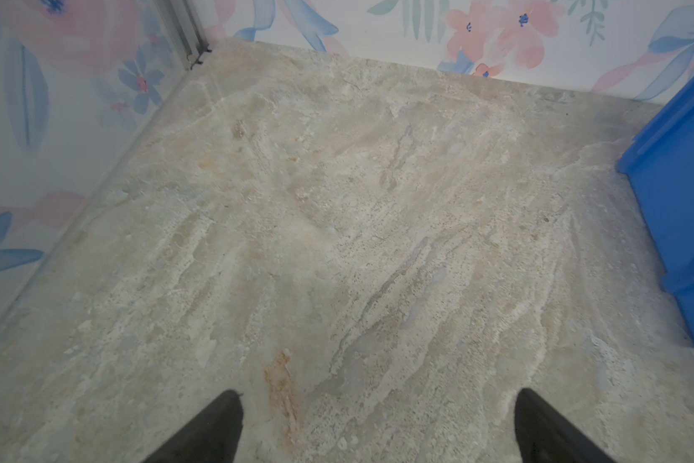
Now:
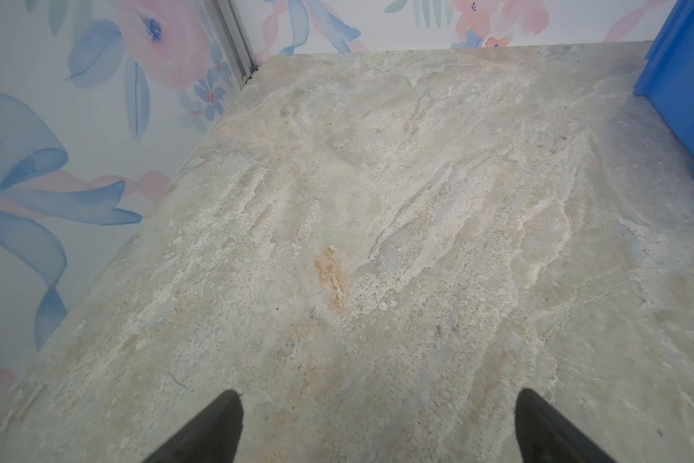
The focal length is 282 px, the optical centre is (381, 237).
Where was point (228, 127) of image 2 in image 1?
[162, 144]
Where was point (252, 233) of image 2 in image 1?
[187, 321]
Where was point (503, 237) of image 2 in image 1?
[478, 352]
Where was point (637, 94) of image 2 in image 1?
[619, 171]
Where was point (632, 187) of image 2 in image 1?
[606, 295]
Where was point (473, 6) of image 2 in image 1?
[468, 26]
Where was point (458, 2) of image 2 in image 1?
[453, 19]
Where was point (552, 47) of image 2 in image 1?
[543, 89]
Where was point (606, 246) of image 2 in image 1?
[577, 371]
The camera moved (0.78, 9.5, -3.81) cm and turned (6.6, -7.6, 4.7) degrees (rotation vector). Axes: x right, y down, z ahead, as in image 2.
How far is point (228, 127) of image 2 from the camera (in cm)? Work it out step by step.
Same point in image 1: (162, 144)
Lens distortion: small, but non-square pixels can throw off triangulation
Estimated depth ≈ 35.9 cm
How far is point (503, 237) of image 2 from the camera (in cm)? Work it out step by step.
Same point in image 1: (478, 352)
Lens distortion: small, but non-square pixels can throw off triangulation
Estimated depth ≈ 22.4 cm
